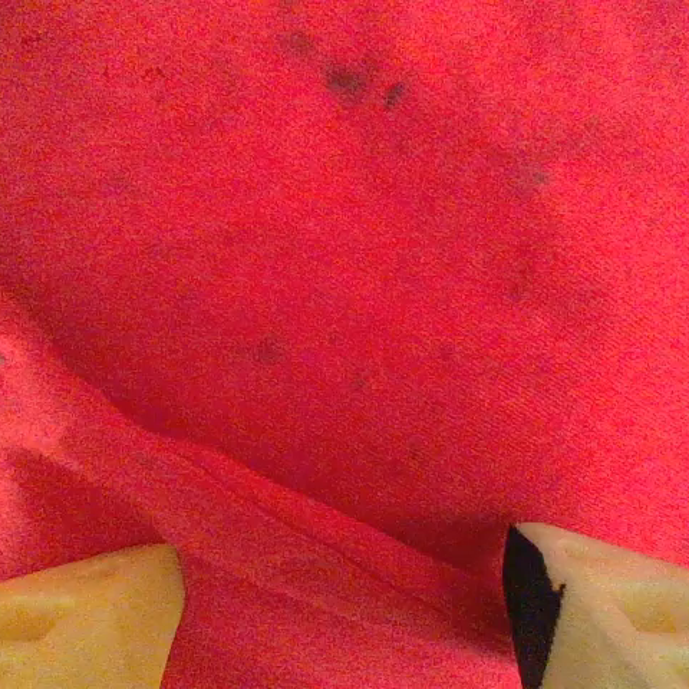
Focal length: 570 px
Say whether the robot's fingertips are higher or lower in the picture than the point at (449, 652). higher
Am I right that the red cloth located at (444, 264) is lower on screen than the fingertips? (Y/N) N
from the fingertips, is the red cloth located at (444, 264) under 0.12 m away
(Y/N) Y
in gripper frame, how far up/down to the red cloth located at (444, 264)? up 0.047 m
